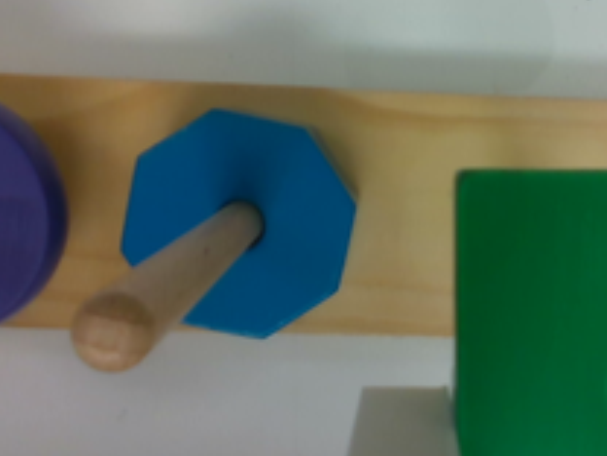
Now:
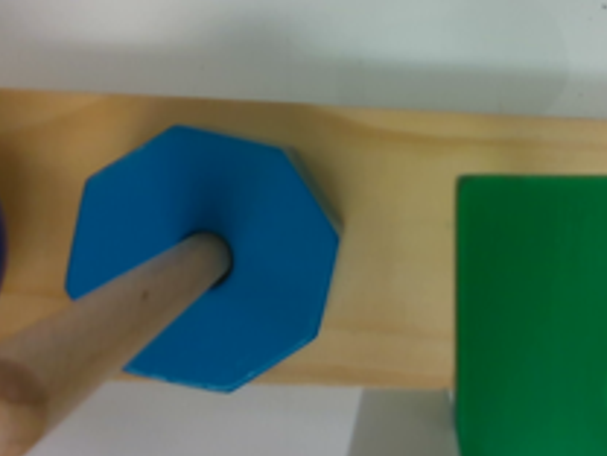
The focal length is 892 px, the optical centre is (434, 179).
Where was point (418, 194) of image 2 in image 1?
[424, 167]
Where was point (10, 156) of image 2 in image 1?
[65, 136]
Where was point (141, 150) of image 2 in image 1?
[184, 131]
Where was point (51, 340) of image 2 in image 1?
[148, 281]
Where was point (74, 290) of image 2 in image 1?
[129, 252]
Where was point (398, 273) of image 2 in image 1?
[407, 236]
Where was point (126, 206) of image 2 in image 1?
[173, 179]
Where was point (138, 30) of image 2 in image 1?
[173, 23]
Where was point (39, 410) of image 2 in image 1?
[149, 330]
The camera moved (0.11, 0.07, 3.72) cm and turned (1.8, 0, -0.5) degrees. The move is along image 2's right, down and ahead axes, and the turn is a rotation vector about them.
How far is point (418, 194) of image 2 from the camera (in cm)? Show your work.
Same point in image 1: (424, 167)
Lens distortion: small
Corrected for the turn = (424, 167) rotated by (-1.8, 0, 0.5) degrees = (424, 195)
Parallax in x = 424 - 418 = 6 px, too small to triangulate
Depth by eye ≈ 27.1 cm
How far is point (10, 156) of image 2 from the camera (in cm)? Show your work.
Same point in image 1: (65, 136)
Lens distortion: small
Corrected for the turn = (65, 136) rotated by (-1.8, 0, 0.5) degrees = (66, 161)
Parallax in x = 66 - 10 = 56 px
Pixels from centre = 66 - 434 = -368 px
Depth = (focal length * move right - pixels from centre * move ahead) / parallax = (892 * 0.11 - (-368) * 3.72) / 56 = (98.12 - (-1368.96)) / 56 = 1467.08 / 56 = 26.2 cm
